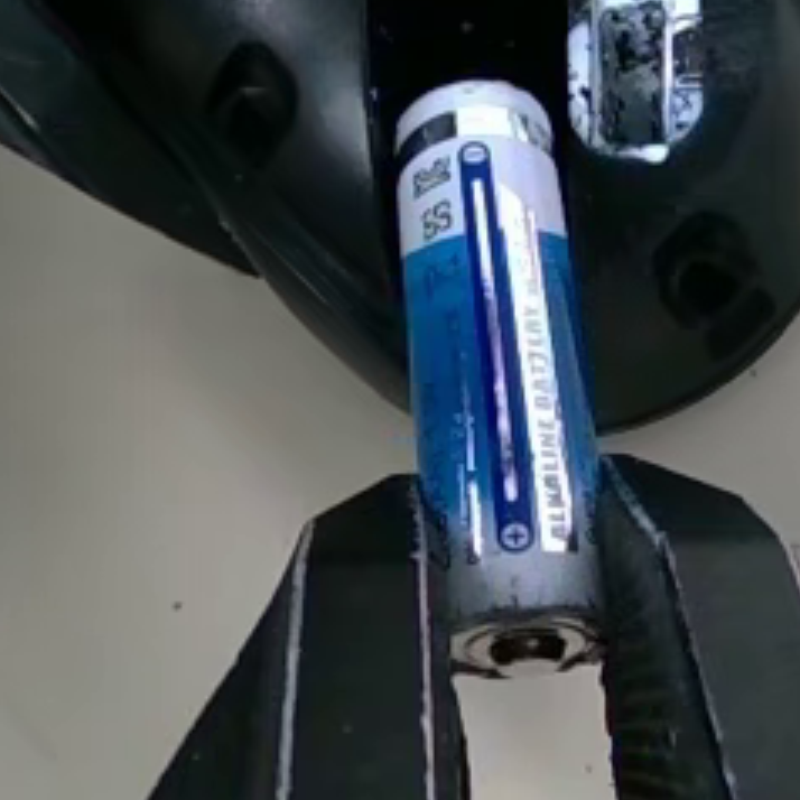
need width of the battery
13 mm
